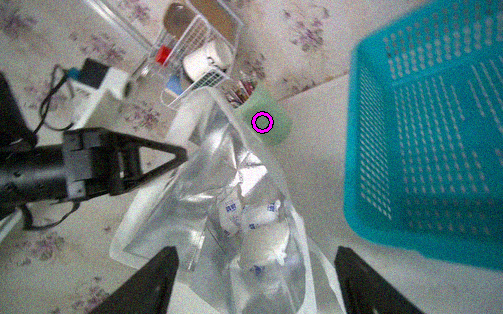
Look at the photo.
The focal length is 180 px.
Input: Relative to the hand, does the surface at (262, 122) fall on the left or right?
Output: right
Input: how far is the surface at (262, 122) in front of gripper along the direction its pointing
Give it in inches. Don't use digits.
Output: fifteen inches
